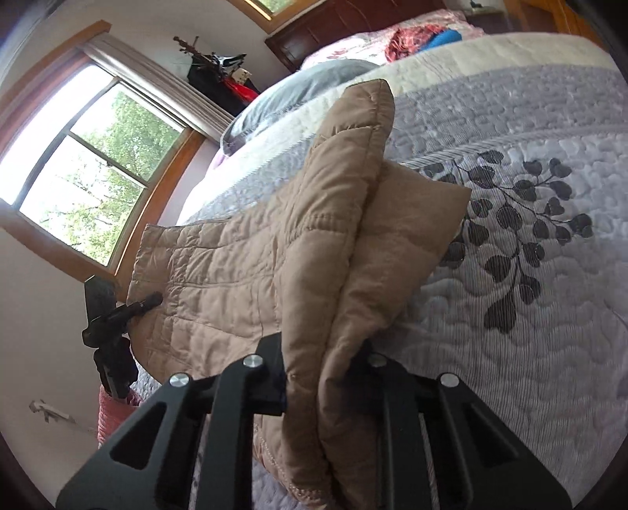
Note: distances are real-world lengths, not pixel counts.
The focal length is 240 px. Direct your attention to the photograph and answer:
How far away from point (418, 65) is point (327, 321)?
1.581 ft

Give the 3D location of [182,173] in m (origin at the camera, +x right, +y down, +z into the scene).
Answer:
(-1.012, -0.646, 1.552)

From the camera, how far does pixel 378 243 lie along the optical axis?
0.091 m

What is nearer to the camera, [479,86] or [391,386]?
[391,386]

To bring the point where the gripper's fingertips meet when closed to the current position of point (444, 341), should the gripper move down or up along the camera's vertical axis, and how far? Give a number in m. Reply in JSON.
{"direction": "down", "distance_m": 0.023}

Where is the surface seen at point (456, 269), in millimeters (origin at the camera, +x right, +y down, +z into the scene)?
(107, 8, 162)

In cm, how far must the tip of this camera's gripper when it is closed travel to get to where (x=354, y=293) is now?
5.2

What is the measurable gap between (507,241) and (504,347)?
7.9 cm

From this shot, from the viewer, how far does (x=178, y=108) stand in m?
1.428

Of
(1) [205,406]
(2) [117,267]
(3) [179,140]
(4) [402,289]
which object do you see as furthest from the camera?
(3) [179,140]

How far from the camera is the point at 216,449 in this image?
0.128 feet

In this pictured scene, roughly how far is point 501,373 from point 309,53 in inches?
106.17

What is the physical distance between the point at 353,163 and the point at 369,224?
28 mm

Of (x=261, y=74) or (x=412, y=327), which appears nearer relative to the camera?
(x=412, y=327)

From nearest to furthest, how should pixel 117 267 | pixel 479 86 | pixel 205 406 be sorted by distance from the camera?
pixel 205 406 < pixel 479 86 < pixel 117 267

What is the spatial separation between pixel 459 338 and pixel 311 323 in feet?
0.403

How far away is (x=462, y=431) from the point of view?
43mm

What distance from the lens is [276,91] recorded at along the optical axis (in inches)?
31.20

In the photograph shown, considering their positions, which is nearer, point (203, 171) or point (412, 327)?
point (412, 327)

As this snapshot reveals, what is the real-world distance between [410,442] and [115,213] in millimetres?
1864

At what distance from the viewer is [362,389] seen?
72 mm

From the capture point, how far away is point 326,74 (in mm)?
668

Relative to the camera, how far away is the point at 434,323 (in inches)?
6.18

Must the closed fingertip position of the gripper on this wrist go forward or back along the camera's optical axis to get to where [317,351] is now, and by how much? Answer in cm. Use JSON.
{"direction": "back", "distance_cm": 5.2}

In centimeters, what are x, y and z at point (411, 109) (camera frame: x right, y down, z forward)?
(13.0, -20.4, 26.6)

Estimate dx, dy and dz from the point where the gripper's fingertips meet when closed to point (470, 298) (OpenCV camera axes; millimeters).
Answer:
(110, -7, 17)

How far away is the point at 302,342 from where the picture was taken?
0.255ft
